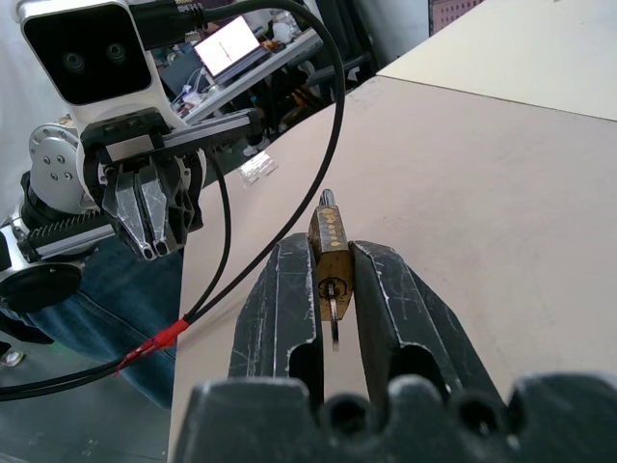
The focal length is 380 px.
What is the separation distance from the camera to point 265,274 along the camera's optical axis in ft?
0.260

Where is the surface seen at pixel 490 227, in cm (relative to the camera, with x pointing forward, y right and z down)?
(24.7, 12.1, -0.3)

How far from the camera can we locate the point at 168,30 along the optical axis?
0.172 metres

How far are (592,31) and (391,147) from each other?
219mm

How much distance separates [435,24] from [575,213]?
0.859m

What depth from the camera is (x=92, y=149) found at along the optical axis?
0.169 metres

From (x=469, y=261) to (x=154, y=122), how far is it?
0.633 ft

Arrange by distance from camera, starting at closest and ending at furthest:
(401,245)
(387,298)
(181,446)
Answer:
(181,446) → (387,298) → (401,245)

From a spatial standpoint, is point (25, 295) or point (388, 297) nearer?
point (388, 297)

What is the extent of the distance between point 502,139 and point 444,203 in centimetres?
8.1

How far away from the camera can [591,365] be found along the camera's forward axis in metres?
0.158

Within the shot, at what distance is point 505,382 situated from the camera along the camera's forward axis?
171 mm

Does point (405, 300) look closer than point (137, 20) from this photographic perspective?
Yes

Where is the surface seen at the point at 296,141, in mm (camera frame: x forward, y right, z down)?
(589, -11, -139)

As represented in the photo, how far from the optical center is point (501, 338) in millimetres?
187

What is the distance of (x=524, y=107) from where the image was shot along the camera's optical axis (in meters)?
0.330

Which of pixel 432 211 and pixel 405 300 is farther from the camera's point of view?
pixel 432 211

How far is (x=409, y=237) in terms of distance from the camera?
0.924 feet

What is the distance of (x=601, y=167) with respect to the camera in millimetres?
235

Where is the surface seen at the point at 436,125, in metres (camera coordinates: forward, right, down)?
(0.392, 0.137, -0.109)

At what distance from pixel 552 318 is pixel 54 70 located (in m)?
0.251

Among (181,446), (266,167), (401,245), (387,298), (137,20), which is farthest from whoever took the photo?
(266,167)

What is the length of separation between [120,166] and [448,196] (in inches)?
9.03
